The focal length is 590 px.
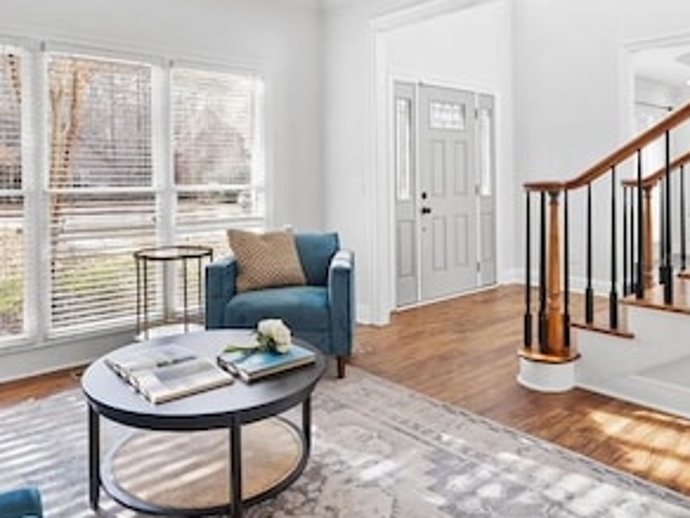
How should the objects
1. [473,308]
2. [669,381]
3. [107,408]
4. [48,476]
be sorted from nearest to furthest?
[107,408] → [48,476] → [669,381] → [473,308]

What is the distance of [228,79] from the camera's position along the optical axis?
4.25 metres

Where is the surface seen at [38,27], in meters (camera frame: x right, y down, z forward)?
(-1.83, -1.40, 3.31)

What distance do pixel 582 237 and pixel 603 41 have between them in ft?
6.16

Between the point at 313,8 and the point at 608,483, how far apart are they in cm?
398

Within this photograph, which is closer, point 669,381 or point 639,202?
point 669,381

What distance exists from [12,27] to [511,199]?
496 cm

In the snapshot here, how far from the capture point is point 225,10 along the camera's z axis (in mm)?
4155

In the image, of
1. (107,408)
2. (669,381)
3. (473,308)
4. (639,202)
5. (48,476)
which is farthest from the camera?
(473,308)

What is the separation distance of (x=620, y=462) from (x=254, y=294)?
204cm

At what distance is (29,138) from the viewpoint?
11.0 feet

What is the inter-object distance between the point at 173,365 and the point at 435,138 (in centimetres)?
404

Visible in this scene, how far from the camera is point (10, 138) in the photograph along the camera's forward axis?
10.9ft

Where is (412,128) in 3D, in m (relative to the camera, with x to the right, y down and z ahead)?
(0.62, -1.24, 5.41)

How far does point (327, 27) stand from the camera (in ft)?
15.7

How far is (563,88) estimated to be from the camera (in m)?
5.83

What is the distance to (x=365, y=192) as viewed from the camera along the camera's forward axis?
461 centimetres

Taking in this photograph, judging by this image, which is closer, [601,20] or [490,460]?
[490,460]

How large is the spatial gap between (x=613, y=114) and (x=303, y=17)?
9.93 ft

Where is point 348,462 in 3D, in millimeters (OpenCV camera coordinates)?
(7, 799, 2479)

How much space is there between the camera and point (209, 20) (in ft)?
13.4

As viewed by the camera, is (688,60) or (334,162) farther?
(688,60)

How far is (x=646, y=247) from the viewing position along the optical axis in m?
3.63
